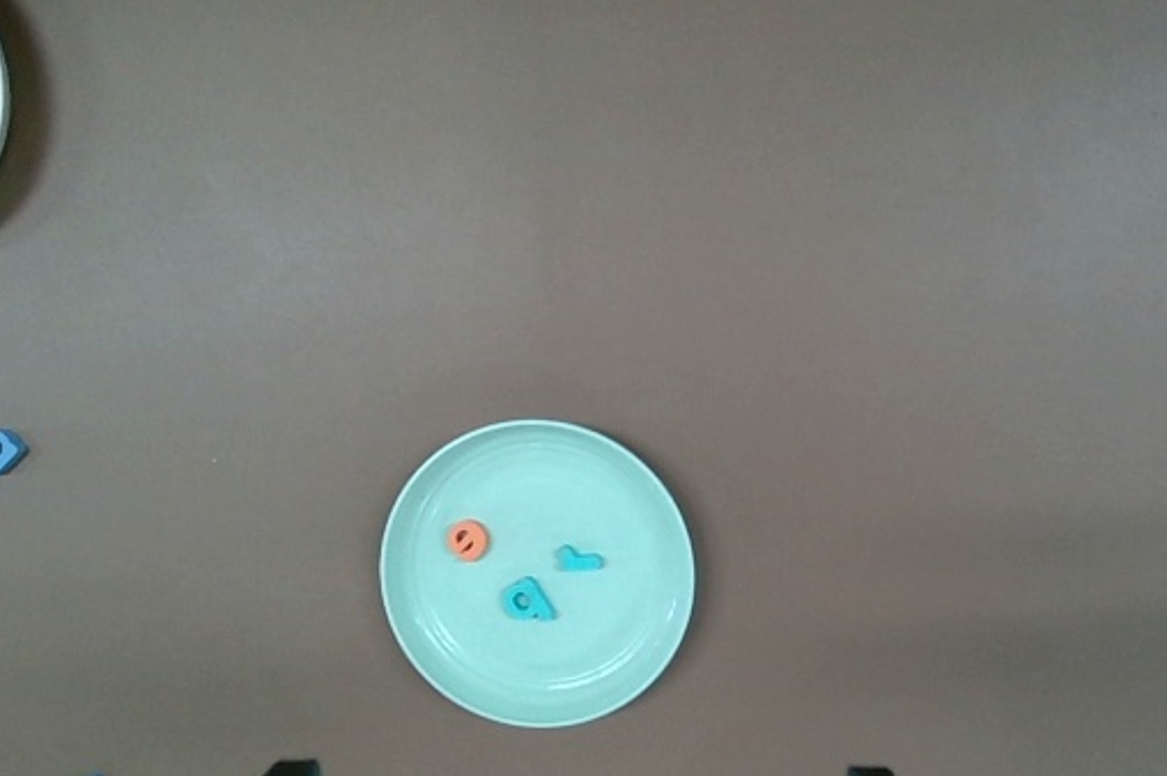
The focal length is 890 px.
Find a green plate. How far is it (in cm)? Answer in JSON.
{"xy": [550, 483], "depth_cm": 56.9}
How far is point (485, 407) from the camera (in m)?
0.573
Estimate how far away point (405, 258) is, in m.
0.563
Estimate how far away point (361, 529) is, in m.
0.586
